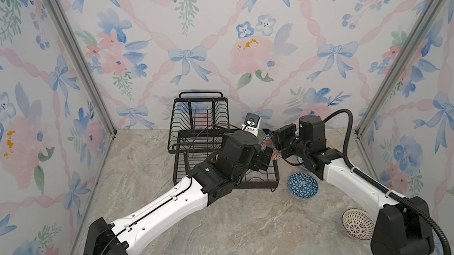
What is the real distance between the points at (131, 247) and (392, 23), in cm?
104.3
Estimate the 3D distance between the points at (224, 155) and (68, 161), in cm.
65.4
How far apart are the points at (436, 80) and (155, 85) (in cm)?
99.0
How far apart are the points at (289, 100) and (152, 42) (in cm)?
60.8
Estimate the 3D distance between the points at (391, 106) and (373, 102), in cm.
7.6
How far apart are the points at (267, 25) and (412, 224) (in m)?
0.74
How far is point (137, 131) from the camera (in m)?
1.23
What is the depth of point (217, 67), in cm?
101.7
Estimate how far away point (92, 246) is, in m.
0.45
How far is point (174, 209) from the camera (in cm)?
48.1
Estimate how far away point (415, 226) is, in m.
0.51
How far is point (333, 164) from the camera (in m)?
0.62
